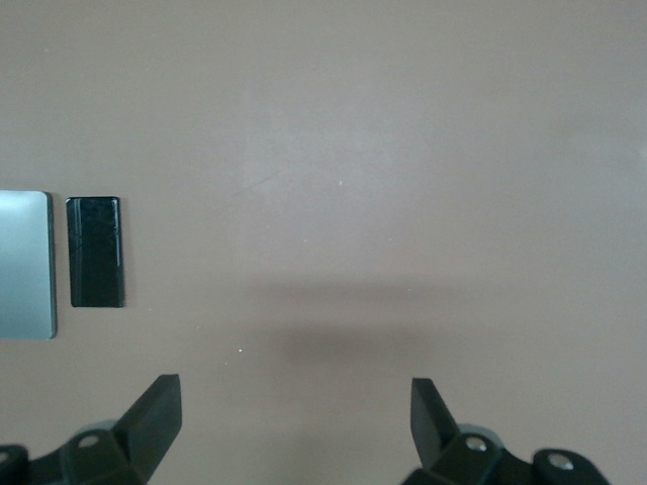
**What's the distance from my viewpoint to the spot at pixel (x=74, y=302)? Answer in a sentence.**
The camera is separated from the spot at pixel (x=74, y=302) by 0.557 m.

**Estimate how far from the lens the spot at pixel (x=273, y=173) is. Answer in a sentence.**
The spot at pixel (x=273, y=173) is at a depth of 0.542 m.

**Need depth of the spot at pixel (x=181, y=56) from the camera. Answer in a sentence.**
Relative to the camera, the spot at pixel (x=181, y=56) sits at a depth of 0.530 m.

**camera-to-spot at pixel (x=241, y=188) minus camera-to-spot at pixel (x=133, y=409)? Answer in a sentence.**
The range offset of the spot at pixel (x=241, y=188) beyond the spot at pixel (x=133, y=409) is 0.424 m.

**If I'm looking through this camera, how far away is the spot at pixel (x=344, y=150)? Answer in a sentence.**
Along the camera's viewing axis, the spot at pixel (x=344, y=150) is 0.538 m out.

**Looking at this photo, what's the depth of the spot at pixel (x=239, y=283)? Answer in a sentence.**
The distance from the camera to the spot at pixel (x=239, y=283) is 0.555 m.

**The spot at pixel (x=181, y=56) and the spot at pixel (x=74, y=302): distance? Answer in a sentence.**
In the real scene, the spot at pixel (x=181, y=56) and the spot at pixel (x=74, y=302) are separated by 0.380 m, point to point.

